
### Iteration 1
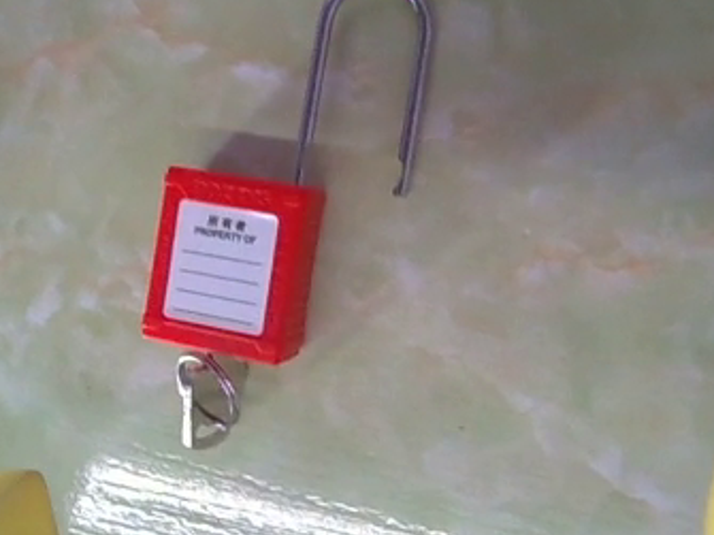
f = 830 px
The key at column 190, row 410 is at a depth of 23.1 cm.

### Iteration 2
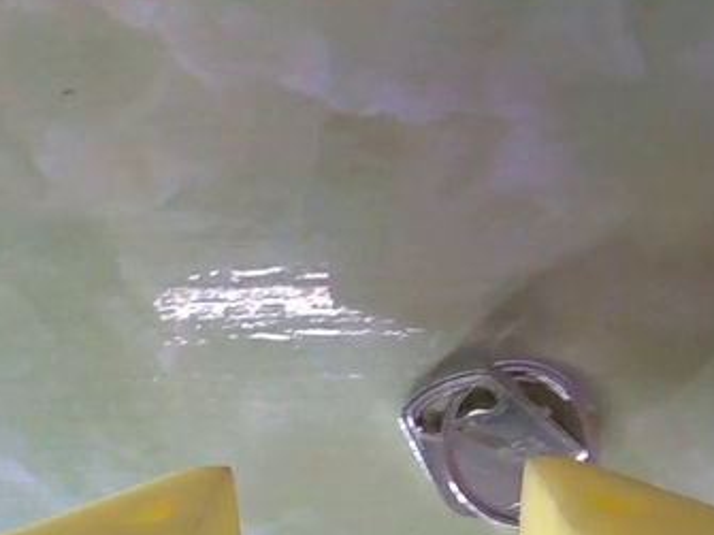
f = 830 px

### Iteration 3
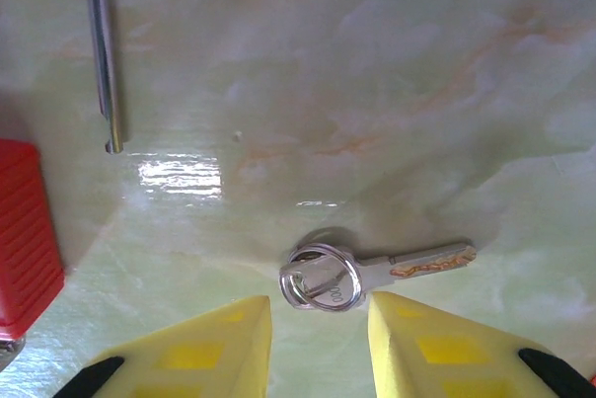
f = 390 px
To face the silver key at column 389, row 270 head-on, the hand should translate 1.9 cm right and 0.1 cm up.

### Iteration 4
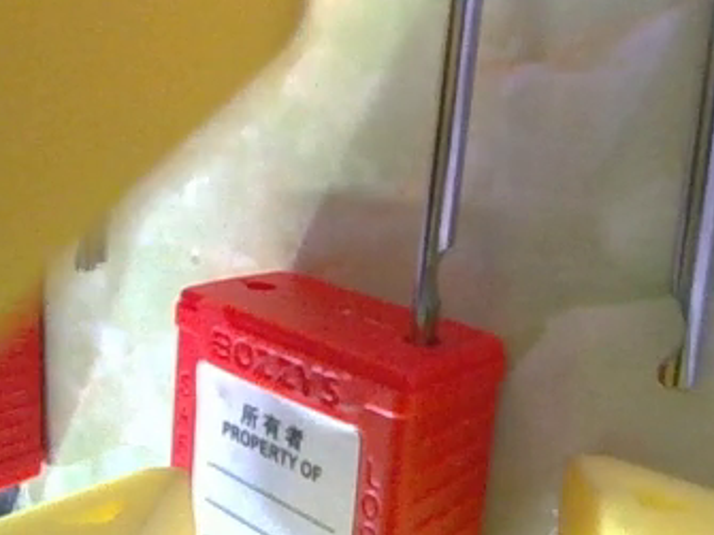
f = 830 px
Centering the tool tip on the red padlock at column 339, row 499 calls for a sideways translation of 0.4 cm left.
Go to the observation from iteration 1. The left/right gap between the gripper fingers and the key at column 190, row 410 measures 5.0 cm left.
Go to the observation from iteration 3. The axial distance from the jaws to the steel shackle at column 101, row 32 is 1.4 cm.
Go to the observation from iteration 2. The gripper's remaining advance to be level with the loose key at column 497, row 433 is 2.2 cm.
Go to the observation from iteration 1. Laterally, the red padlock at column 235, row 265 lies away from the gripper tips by 3.4 cm left.
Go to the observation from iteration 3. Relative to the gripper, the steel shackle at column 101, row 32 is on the left.
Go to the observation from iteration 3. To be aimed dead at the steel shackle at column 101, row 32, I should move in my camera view up.
